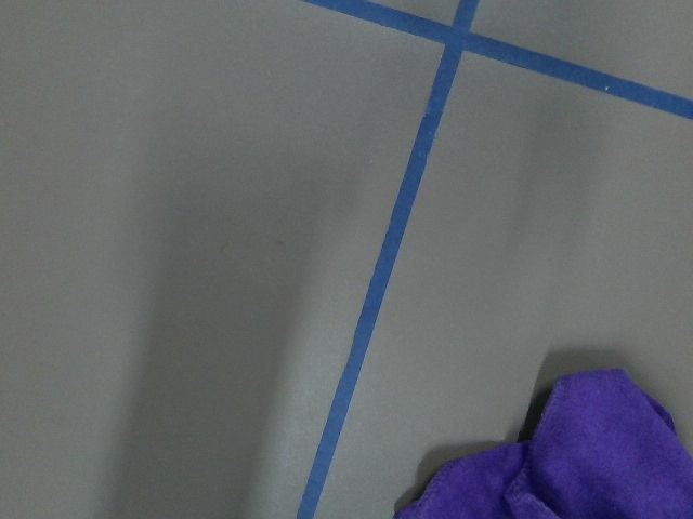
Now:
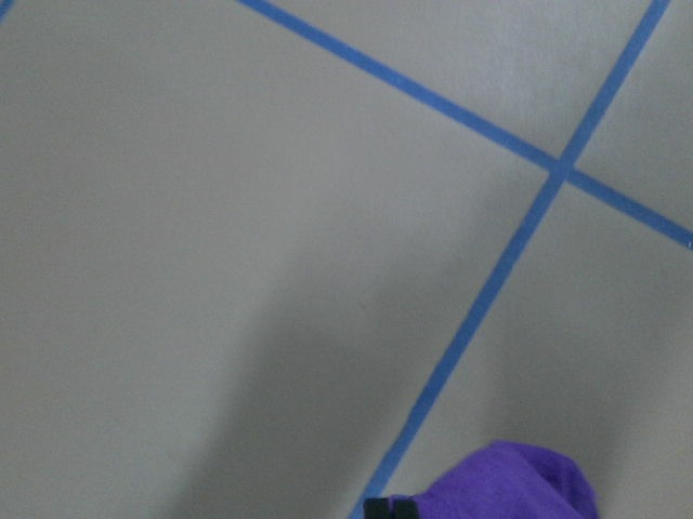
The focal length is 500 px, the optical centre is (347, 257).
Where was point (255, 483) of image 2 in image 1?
[172, 430]
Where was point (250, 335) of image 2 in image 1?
[119, 276]
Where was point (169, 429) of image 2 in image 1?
[62, 399]
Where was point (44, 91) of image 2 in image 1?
out of view
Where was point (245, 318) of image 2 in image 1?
[107, 258]
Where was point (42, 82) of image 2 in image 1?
out of view
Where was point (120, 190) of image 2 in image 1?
out of view
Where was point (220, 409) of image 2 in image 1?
[111, 364]
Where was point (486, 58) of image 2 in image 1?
out of view
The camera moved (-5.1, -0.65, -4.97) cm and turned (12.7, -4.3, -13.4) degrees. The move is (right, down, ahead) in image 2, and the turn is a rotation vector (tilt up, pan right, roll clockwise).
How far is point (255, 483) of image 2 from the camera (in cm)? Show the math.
Match in image 1: (172, 430)
Lens distortion: small
Corrected for the turn = (172, 430) rotated by (-12.7, 4.3, 13.4) degrees = (147, 512)
Shift in x = 147 - 255 = -108 px
Pixels from centre = 147 - 347 = -200 px
Depth = (focal length * move right - pixels from centre * move ahead) / shift = (500 * (-5.1) - (-200) * (-4.97)) / (-108) = (-2550 - 994) / (-108) = -3544 / (-108) = 32.8 cm
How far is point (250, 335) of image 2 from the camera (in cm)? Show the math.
Match in image 1: (119, 276)
Lens distortion: small
Corrected for the turn = (119, 276) rotated by (-12.7, 4.3, 13.4) degrees = (147, 337)
Shift in x = 147 - 250 = -103 px
Pixels from centre = 147 - 347 = -200 px
Depth = (focal length * move right - pixels from centre * move ahead) / shift = (500 * (-5.1) - (-200) * (-4.97)) / (-103) = (-2550 - 994) / (-103) = -3544 / (-103) = 34.4 cm
